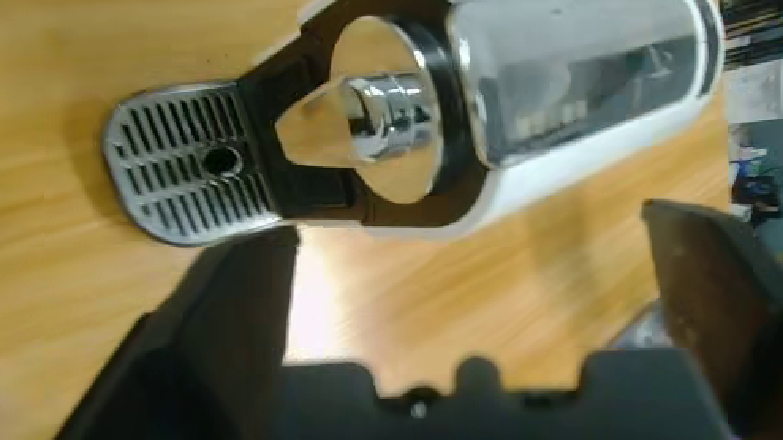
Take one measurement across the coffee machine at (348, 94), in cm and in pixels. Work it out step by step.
Physical size: about 30.0 cm
Edge pixels: (124, 102), (714, 83)
Apparent size = sqrt((714 - 124)^2 + (102 - 83)^2) = 590 px
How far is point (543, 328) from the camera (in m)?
0.532
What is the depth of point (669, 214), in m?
0.106
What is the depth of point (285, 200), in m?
0.281
